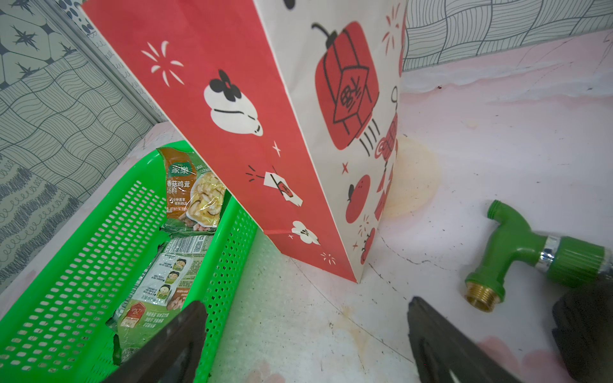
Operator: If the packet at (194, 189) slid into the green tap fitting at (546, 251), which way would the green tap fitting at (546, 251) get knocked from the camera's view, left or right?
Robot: right
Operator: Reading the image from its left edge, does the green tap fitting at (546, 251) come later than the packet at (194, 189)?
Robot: yes
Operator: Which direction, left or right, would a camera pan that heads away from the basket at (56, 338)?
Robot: right
